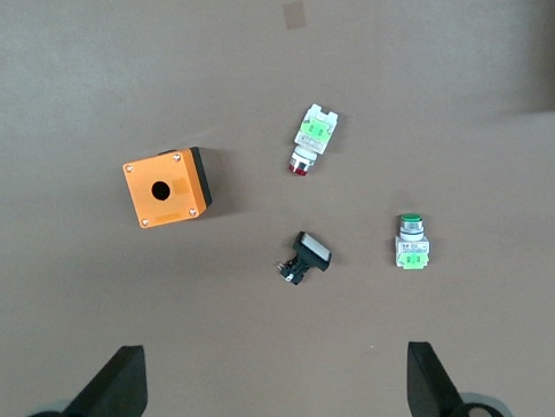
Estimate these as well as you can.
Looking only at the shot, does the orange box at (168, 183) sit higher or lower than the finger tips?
higher
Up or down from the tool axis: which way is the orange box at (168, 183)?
up
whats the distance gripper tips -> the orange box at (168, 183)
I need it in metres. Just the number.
0.368
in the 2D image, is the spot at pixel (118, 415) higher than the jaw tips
no
